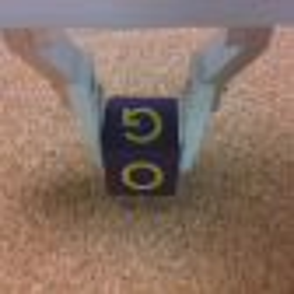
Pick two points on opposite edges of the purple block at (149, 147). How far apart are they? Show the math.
True size ≈ 3.3 cm
Edge pixels: (103, 147), (176, 147)
Size in pixels = 176 − 103 = 73 px
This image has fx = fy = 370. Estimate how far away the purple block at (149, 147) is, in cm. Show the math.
Distance = focal length × true size ÷ size in pixels = 370 × 3.3 ÷ 73 = 16.7 cm
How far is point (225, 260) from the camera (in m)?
0.178
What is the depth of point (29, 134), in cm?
24.2
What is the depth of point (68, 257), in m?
0.184
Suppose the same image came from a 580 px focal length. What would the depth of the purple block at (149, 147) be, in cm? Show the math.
Distance = focal length × true size ÷ size in pixels = 580 × 3.3 ÷ 73 = 26.2 cm
